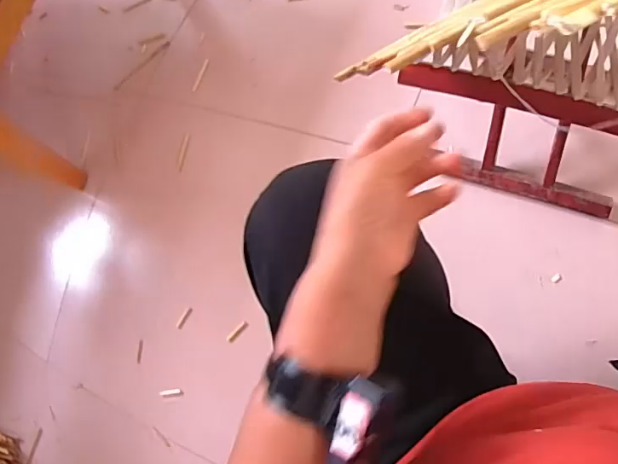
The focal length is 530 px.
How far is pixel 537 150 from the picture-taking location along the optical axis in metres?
0.804

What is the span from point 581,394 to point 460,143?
1.895 ft

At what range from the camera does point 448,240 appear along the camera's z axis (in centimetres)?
80.8

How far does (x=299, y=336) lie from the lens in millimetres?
336

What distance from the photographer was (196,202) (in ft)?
3.197

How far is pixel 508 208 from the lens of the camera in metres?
0.778

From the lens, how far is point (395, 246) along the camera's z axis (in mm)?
347

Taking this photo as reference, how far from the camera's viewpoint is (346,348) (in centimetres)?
33.0

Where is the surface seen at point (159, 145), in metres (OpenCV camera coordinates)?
(-0.315, -0.172, 1.037)

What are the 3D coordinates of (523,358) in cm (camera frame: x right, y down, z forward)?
(32.4, 19.6, 74.0)

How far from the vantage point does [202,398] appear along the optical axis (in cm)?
87.7

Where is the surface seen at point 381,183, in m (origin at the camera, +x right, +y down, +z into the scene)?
(0.046, -0.031, 0.335)

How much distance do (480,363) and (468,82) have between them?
311mm

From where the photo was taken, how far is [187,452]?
0.861m
